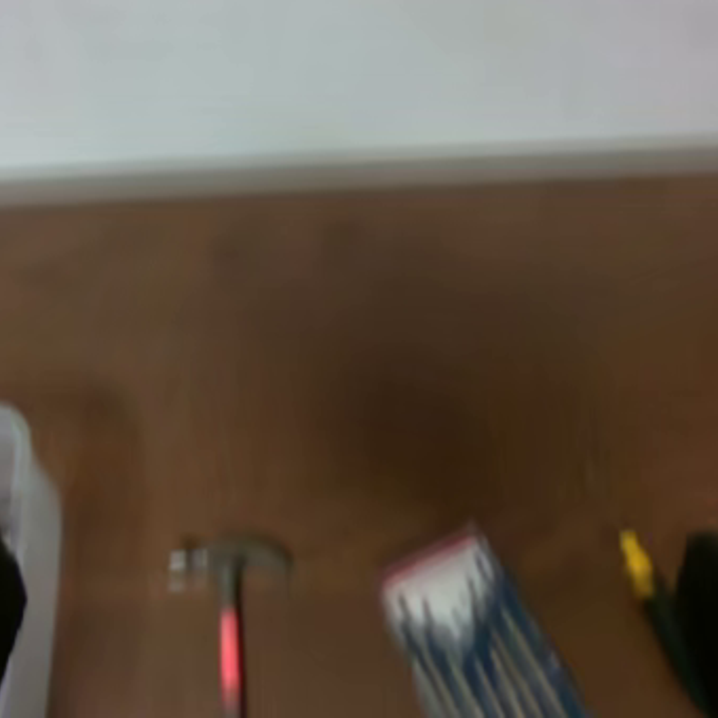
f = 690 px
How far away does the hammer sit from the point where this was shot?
404 mm
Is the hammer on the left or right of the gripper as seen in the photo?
left
